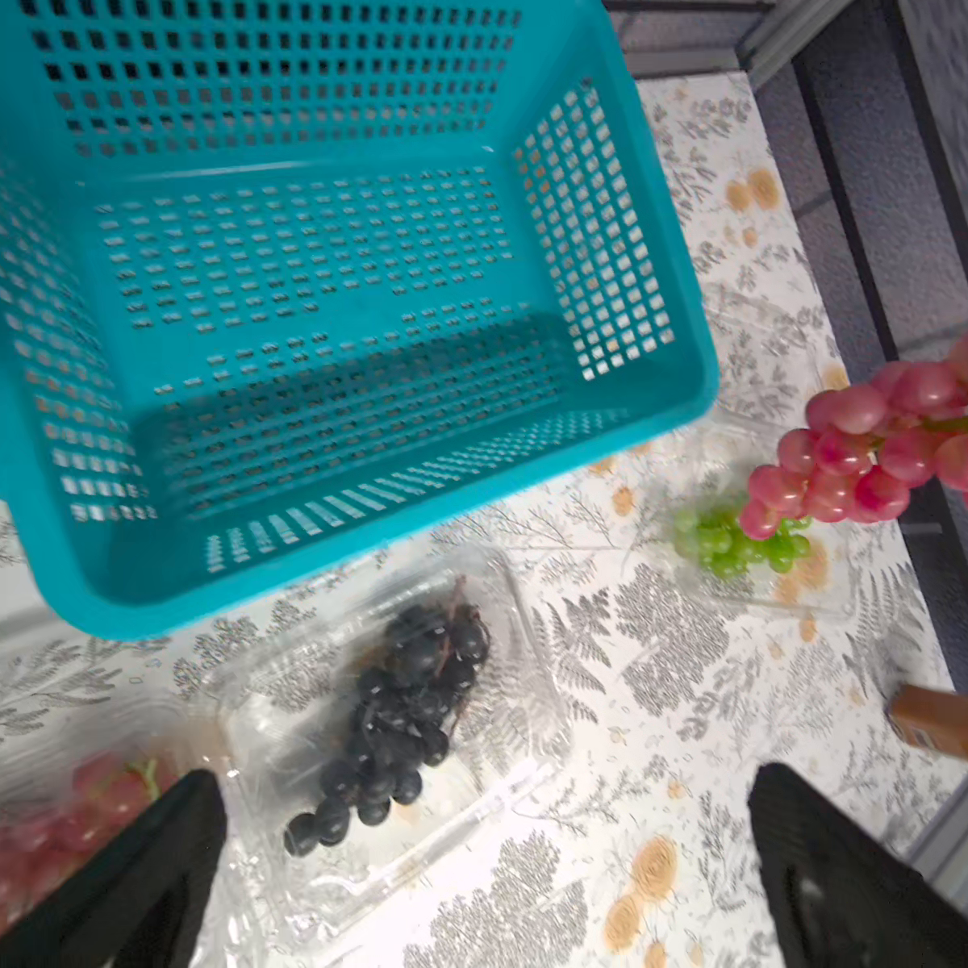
Input: left or right to line up w/ the teal basket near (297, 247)?
Output: left
Input: How far is it, along the gripper's heading, from the fingertips to the teal basket? No need to be exact.
Output: approx. 31 cm
